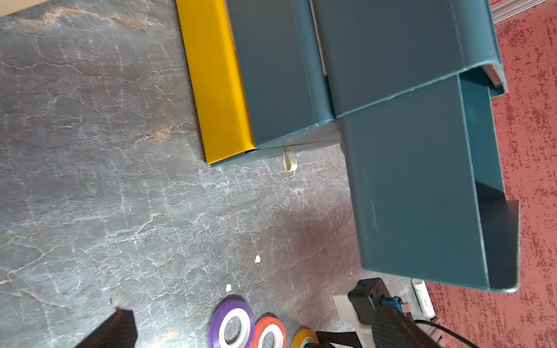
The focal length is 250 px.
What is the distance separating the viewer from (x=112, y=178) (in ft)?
0.637

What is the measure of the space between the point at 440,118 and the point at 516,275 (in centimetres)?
7.7

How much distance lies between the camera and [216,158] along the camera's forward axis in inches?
9.56

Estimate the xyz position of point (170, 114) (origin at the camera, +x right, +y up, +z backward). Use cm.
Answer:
(-10.8, 5.5, -24.0)

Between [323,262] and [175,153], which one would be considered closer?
[175,153]

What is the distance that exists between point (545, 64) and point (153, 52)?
852 mm

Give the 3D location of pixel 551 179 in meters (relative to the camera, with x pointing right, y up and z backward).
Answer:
(0.610, -0.013, -0.629)

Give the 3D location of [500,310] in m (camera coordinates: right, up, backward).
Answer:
(0.538, -0.313, -0.667)

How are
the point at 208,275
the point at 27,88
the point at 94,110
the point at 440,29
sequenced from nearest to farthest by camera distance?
1. the point at 440,29
2. the point at 27,88
3. the point at 94,110
4. the point at 208,275

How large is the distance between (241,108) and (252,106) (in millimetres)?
13

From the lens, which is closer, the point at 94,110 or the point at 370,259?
the point at 370,259

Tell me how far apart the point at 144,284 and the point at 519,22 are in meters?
0.954

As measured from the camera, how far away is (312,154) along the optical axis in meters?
0.412

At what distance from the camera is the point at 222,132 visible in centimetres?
22.8

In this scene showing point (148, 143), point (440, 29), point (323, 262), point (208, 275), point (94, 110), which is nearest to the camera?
point (440, 29)

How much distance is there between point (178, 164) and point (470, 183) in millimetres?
219

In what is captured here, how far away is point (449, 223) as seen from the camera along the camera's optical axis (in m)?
0.127

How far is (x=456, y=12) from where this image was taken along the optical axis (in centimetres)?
11.6

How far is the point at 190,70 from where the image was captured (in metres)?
0.252

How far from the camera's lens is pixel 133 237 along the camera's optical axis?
0.651 feet

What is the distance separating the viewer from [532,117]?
65.7 centimetres

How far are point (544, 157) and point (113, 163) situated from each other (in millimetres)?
864

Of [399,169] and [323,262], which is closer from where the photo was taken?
[399,169]
